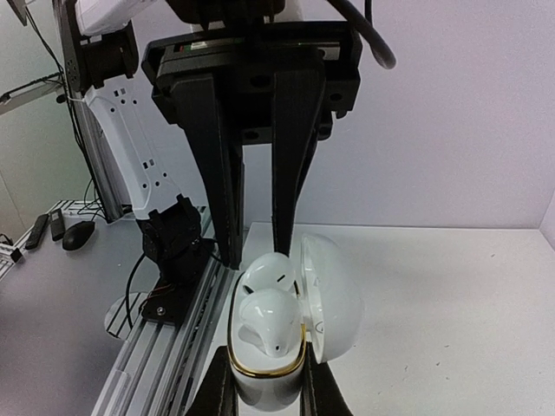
Operator: I'd like the distance from the camera to point (189, 107). (in m) Answer in a sentence.
Robot: From the lens, point (189, 107) is about 0.111 m away.
Operator: How far does the camera sit from point (142, 375)? (in m) Answer in a sentence.
Robot: Relative to the camera, point (142, 375) sits at a depth of 0.336 m.
Operator: Which is the closer of the two, point (414, 378) or point (268, 187)? Answer in a sentence.
Robot: Of point (414, 378) and point (268, 187), the one in front from the camera's view is point (414, 378).
Operator: Next, the distance between point (142, 375) and point (445, 32). (in m) Answer in a sentence.
Robot: Point (445, 32) lies at a distance from point (142, 375) of about 0.694 m.
Operator: For point (41, 170) and point (94, 340), which is farther from the camera? Answer in a sentence.
Robot: For point (41, 170) versus point (94, 340), the deeper object is point (41, 170).
Operator: How far from the camera would you say point (445, 32) is? (in m) Answer in a sentence.
Robot: Looking through the camera, point (445, 32) is about 0.374 m away.
Operator: Point (94, 340) to point (268, 187), how far? (in m) Answer in a sentence.
Robot: The actual distance between point (94, 340) and point (268, 187) is close to 0.424 m.
